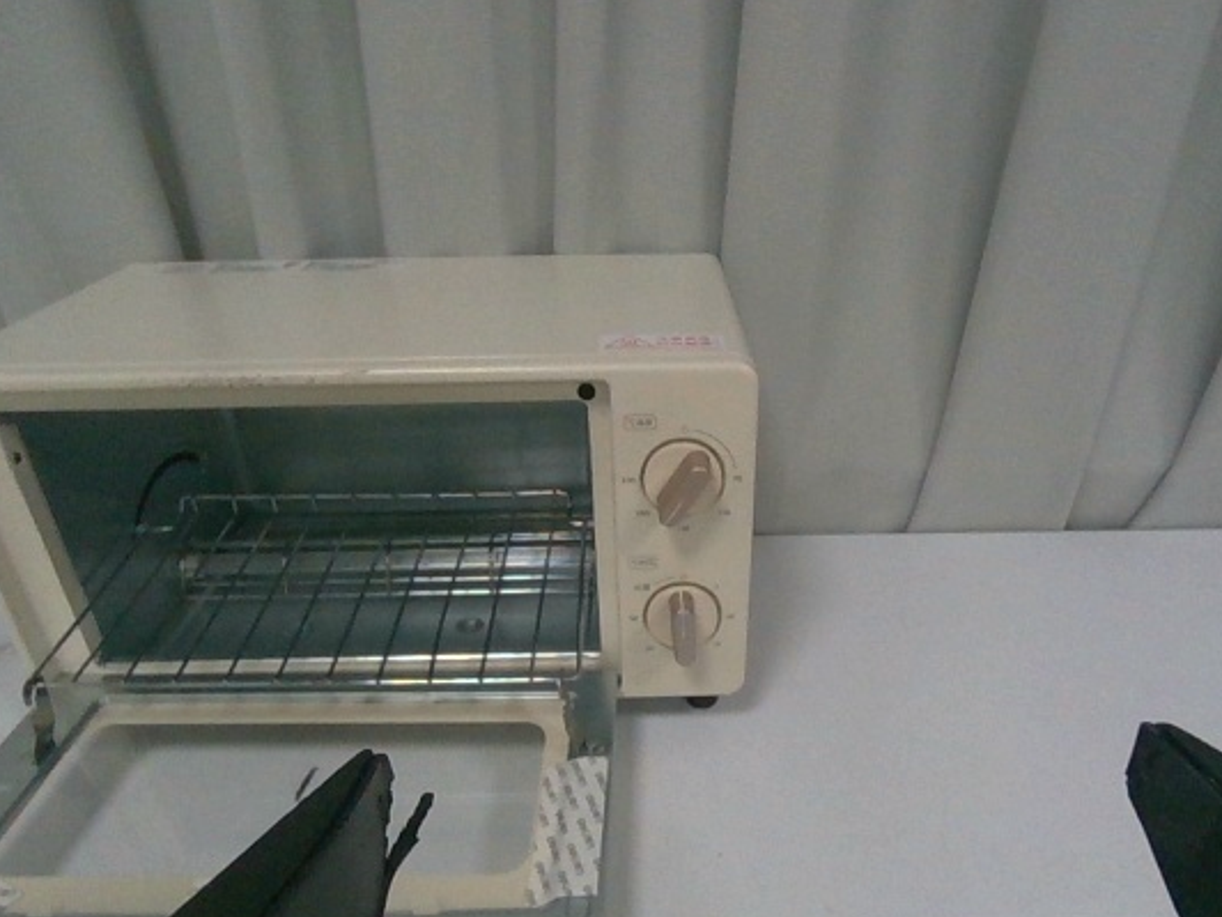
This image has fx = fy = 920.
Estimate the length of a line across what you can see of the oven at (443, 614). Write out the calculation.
Physical span ≈ 33.4 cm
Opposite edges: (10, 620), (745, 611)
Span in pixels = √((745 − 10)² + (620 − 611)²) = 735 px
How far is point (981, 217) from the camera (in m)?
0.510
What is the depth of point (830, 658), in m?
0.537
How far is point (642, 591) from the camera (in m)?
0.402
